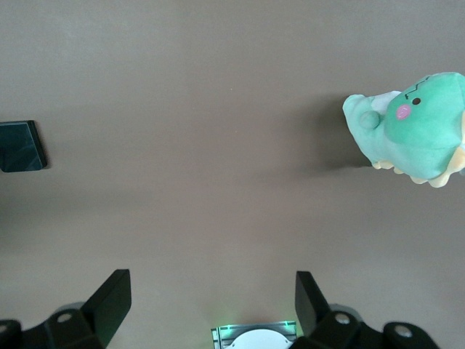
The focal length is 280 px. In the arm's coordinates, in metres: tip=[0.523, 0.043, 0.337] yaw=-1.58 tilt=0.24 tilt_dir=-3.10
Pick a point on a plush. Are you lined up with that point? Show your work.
Plush: at (409, 131)
Where the gripper would land: (223, 142)
Gap right in the image ≈ 0.220 m
Gap up in the image ≈ 0.048 m
Image right, in the arm's axes = (cos(yaw), sin(yaw)) = (cos(-1.58), sin(-1.58)) = (-0.009, -1.000)
Image up, in the arm's axes = (-sin(yaw), cos(yaw)) = (1.000, -0.009)
Move = gap right · image right + gap up · image up = 0.220 · (-0.009, -1.000) + 0.048 · (1.000, -0.009) = (0.046, -0.220) m
Target = tip + move = (0.523, 0.043) + (0.046, -0.220) = (0.569, -0.177) m
Distance to move = √(0.046² + (-0.220)²) = 0.225 m
Lined up (within 0.02 m)? 0.225 ≥ 0.02, so no
